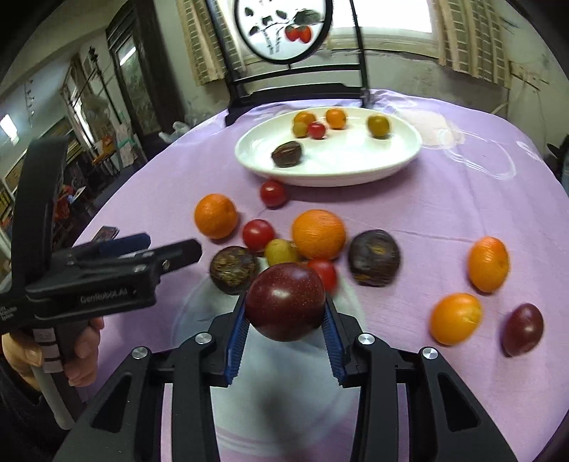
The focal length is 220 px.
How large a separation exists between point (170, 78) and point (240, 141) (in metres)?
1.504

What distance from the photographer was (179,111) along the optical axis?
50.74 inches

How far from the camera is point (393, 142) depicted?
0.270 metres

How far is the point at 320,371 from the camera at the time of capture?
123 mm

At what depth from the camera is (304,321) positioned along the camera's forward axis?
0.326 ft

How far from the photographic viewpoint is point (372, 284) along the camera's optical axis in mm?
149

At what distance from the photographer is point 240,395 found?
120 mm

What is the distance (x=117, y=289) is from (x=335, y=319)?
10.6 centimetres

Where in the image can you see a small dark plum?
(523, 328)

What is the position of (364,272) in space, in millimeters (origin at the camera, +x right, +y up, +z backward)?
(55, -21, -145)

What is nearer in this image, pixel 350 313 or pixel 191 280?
pixel 350 313

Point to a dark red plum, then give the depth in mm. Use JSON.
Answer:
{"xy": [285, 301], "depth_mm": 98}

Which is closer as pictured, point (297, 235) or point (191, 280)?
point (297, 235)

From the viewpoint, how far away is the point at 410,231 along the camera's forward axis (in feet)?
0.583

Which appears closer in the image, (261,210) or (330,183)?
(330,183)

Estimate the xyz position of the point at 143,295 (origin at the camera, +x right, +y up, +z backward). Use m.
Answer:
(-0.070, -0.026, -0.089)

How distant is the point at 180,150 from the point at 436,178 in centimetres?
49.8

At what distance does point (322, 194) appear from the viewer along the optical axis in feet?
0.765

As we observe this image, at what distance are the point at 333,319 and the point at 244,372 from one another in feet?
0.275
